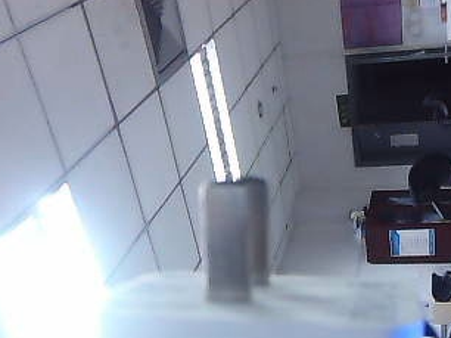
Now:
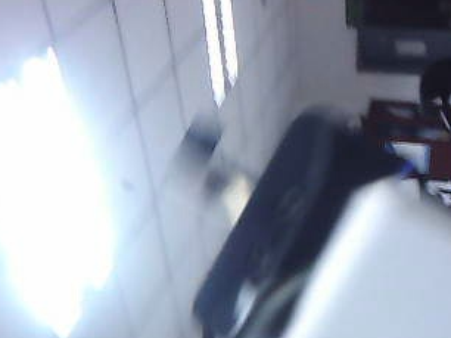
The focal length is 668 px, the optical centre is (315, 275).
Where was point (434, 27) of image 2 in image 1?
[424, 119]
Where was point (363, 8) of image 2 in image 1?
[355, 107]
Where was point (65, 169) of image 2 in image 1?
[82, 291]
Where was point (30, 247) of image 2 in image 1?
out of view
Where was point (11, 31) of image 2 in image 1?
[25, 170]
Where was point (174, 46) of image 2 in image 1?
[179, 164]
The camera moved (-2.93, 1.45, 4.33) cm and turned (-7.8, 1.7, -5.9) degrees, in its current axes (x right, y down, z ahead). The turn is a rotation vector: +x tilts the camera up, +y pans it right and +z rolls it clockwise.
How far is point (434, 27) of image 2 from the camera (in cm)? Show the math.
Match in image 1: (424, 119)
Lens distortion: small
With the camera's turn undone = (424, 119) rotated by (7.8, -1.7, 5.9) degrees = (429, 32)
Disparity in x = 429 - 434 = -5 px, too small to triangulate
Estimated depth ≈ 535.9 cm
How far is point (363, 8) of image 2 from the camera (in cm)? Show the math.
Match in image 1: (355, 107)
Lens distortion: small
With the camera's turn undone = (355, 107) rotated by (7.8, -1.7, 5.9) degrees = (359, 11)
Disparity in x = 359 - 363 = -4 px, too small to triangulate
Estimated depth ≈ 545.7 cm
